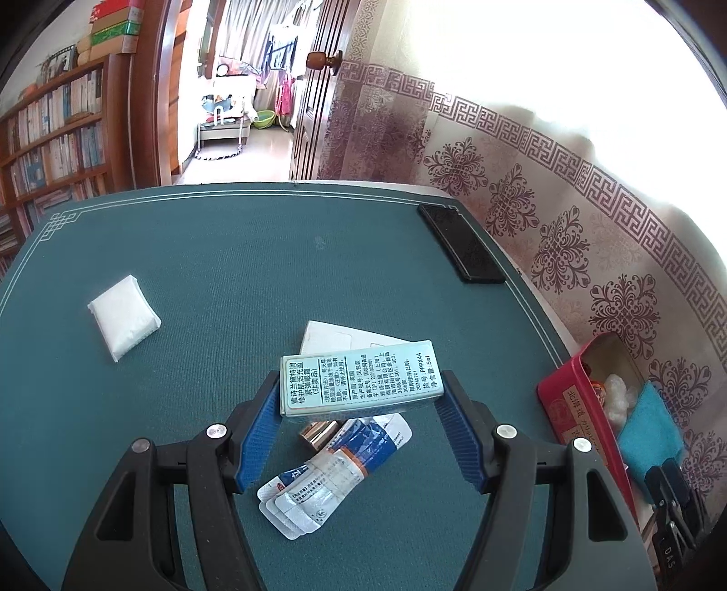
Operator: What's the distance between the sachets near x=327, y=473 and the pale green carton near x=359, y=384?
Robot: It's about 7.3 centimeters.
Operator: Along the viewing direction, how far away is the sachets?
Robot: 13.3 centimeters or so.
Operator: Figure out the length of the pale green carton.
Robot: Somewhere around 6.2 centimeters.
